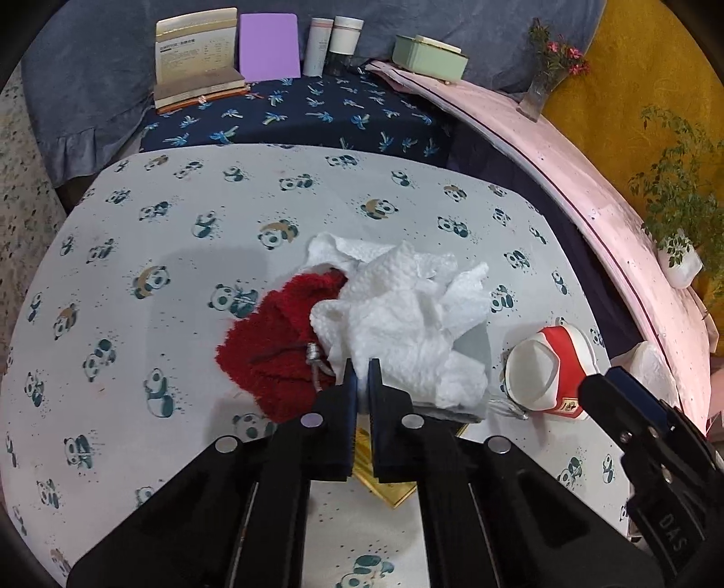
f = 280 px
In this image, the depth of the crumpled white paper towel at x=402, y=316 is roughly 13.1 cm.
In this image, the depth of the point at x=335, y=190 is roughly 27.2 cm.
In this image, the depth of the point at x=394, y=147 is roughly 58.5 cm.
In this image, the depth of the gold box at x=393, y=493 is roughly 12.4 cm.
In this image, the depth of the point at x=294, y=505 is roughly 4.6 cm.
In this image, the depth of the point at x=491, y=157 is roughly 59.6 cm.
